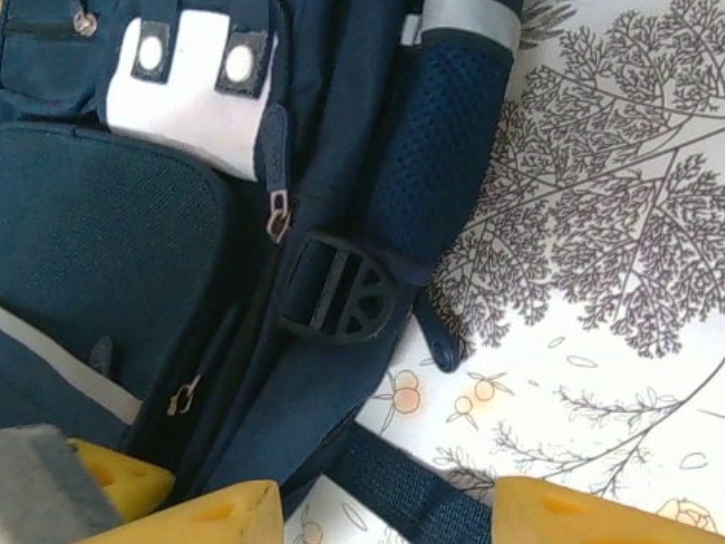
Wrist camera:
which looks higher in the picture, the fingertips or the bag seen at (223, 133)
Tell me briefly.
The bag seen at (223, 133) is higher in the picture.
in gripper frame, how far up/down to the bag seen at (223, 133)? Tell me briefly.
Move 2.4 cm up.
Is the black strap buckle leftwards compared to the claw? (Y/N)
Y.
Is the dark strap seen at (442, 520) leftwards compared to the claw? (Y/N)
N.
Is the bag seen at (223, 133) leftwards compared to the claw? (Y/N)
Y.
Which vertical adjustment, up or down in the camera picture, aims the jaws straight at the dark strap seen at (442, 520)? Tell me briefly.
Go down.
